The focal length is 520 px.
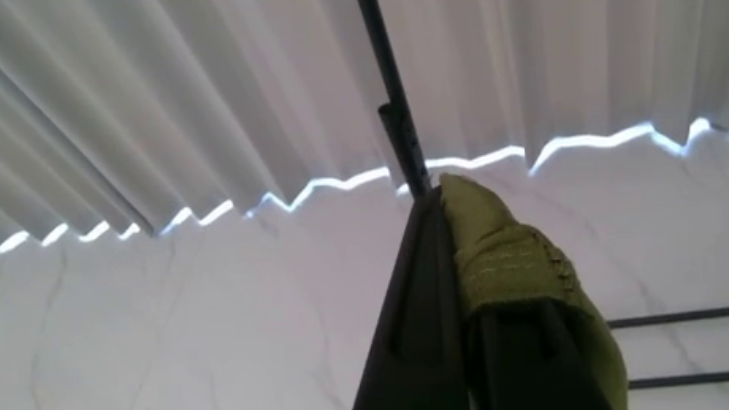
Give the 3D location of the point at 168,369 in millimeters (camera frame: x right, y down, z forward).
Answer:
(-546, 468, 1479)

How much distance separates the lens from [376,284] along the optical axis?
1.431m

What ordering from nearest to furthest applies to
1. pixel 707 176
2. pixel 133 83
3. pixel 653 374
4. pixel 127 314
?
pixel 653 374
pixel 707 176
pixel 133 83
pixel 127 314

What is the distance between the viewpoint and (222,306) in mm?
1570

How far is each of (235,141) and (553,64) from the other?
989 millimetres

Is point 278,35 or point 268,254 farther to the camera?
point 268,254

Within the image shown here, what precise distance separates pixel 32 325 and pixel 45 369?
22.8 centimetres

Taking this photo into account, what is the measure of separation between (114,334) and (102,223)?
535mm

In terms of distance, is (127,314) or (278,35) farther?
(127,314)

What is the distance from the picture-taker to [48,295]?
1874 millimetres

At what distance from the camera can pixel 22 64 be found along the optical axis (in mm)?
1490

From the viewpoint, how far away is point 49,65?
149.8cm

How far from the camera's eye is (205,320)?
1555mm

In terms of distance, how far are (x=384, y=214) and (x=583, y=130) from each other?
2.187 ft

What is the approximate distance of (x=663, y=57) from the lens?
4.192 ft

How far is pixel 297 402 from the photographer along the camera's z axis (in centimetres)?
126.3

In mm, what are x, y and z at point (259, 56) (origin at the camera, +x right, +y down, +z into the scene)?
(-287, -417, 1465)

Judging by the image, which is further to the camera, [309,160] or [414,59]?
[309,160]

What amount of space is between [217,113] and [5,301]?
110.3 centimetres

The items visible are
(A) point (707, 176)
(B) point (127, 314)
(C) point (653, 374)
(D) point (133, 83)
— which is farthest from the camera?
(B) point (127, 314)

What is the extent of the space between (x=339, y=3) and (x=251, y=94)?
42.0cm

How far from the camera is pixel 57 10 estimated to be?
1382 millimetres

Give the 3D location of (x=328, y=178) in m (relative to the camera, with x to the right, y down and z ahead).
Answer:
(-0.113, -0.092, 1.780)
